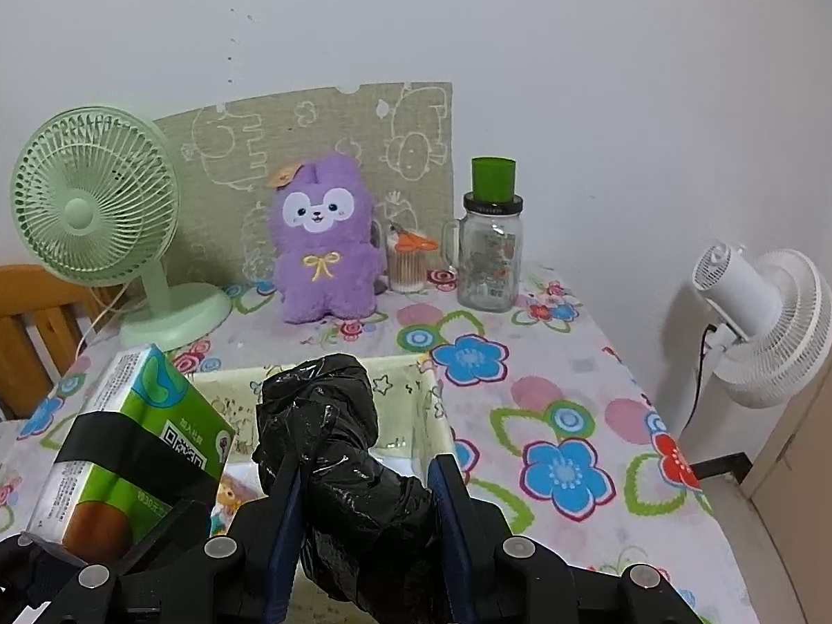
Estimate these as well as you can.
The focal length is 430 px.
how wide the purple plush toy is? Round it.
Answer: 12 cm
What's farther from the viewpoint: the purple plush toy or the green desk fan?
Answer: The purple plush toy
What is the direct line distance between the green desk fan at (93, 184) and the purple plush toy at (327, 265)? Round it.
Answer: 29 cm
